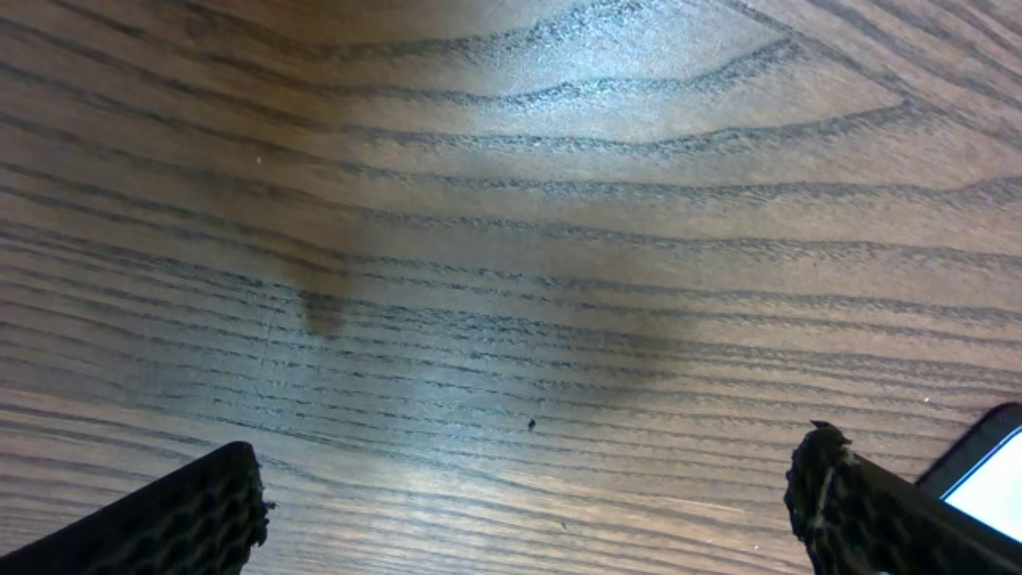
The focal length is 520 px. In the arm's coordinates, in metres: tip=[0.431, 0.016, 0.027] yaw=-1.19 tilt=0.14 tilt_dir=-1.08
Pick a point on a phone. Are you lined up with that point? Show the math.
Phone: pixel (974, 478)
Where the gripper would land: (489, 368)
Gap right in the picture ≈ 0.152 m
Gap up in the picture ≈ -0.049 m
Picture right, in the arm's axes = (cos(yaw), sin(yaw)) = (cos(-1.19), sin(-1.19)) = (0.372, -0.928)
Picture up, in the arm's axes = (-sin(yaw), cos(yaw)) = (0.928, 0.372)
Move = gap right × picture right + gap up × picture up = 0.152 × (0.372, -0.928) + (-0.049) × (0.928, 0.372) = (0.011, -0.159) m
Goal = tip + move = (0.431, 0.016) + (0.011, -0.159) = (0.442, -0.143) m
Distance to move = √(0.011² + (-0.159)²) = 0.159 m
Lined up (within 0.02 m)? 0.159 ≥ 0.02, so no
